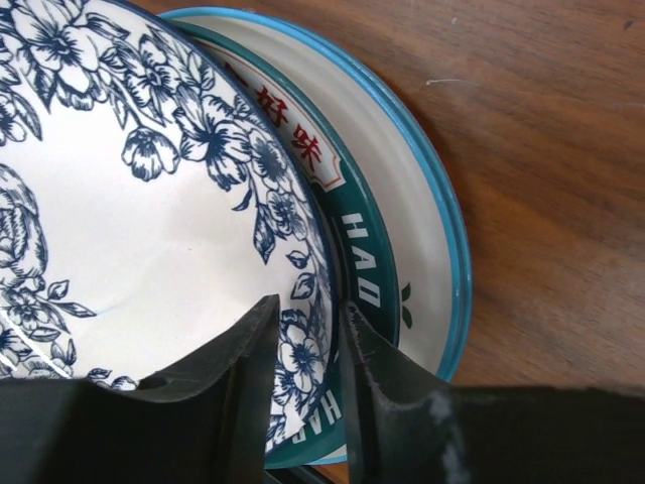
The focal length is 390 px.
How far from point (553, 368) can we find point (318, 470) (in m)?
0.153

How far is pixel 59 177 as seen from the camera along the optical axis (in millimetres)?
167

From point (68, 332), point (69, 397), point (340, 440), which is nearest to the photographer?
point (69, 397)

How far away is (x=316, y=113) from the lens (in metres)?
0.127

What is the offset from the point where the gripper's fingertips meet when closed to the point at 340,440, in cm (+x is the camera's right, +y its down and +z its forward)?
(1.3, 5.4, 1.0)

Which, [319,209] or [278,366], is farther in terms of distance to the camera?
[278,366]

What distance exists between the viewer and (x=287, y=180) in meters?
0.134

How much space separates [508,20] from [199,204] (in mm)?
126

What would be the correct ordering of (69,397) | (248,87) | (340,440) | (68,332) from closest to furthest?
(69,397) → (248,87) → (340,440) → (68,332)

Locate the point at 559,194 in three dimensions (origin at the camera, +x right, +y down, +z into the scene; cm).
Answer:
(7.9, -1.8, 13.3)

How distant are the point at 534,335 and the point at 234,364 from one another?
0.399 feet

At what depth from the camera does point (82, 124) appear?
0.504ft

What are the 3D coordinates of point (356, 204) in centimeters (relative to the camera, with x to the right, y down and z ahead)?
(0.9, -1.4, 13.1)

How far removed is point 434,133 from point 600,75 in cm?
5.2

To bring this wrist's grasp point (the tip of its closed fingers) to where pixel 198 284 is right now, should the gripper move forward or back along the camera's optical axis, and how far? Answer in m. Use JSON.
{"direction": "forward", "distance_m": 0.020}

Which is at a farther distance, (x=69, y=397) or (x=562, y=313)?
(x=562, y=313)

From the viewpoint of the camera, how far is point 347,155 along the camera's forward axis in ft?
0.419

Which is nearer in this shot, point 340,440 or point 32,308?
point 340,440

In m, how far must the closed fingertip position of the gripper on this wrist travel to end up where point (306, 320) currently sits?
0.005

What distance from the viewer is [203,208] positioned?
0.156m

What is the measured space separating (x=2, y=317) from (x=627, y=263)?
0.942 ft

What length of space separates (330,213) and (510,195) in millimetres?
65

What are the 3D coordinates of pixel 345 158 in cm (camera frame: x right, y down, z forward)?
(0.5, -2.8, 12.8)

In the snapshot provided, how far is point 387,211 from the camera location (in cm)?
13.8

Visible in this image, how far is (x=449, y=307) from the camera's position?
139mm

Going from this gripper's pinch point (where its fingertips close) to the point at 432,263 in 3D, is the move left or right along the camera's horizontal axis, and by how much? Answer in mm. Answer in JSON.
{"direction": "right", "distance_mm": 44}

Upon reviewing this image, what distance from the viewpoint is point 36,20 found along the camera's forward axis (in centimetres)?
13.4
